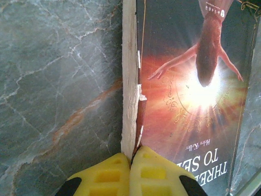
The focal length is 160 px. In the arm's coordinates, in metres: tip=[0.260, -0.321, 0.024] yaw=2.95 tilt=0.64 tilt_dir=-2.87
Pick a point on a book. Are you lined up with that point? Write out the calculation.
Book: at (191, 102)
Spot straight below the gripper: (120, 149)
Gap right in the image ≈ 0.050 m
Gap up in the image ≈ 0.027 m
Image right, in the arm's axes = (cos(yaw), sin(yaw)) = (cos(2.95), sin(2.95)) = (-0.982, 0.190)
Image up, in the arm's axes = (-sin(yaw), cos(yaw)) = (-0.190, -0.982)
Move = gap right × image right + gap up × image up = 0.050 × (-0.982, 0.190) + 0.027 × (-0.190, -0.982) = (-0.054, -0.017) m
New position = tip + move = (0.260, -0.321) + (-0.054, -0.017) = (0.206, -0.338) m
Length of the move = √((-0.054)² + (-0.017)²) = 0.057 m
Lined up (within 0.02 m)? 0.057 ≥ 0.02, so no
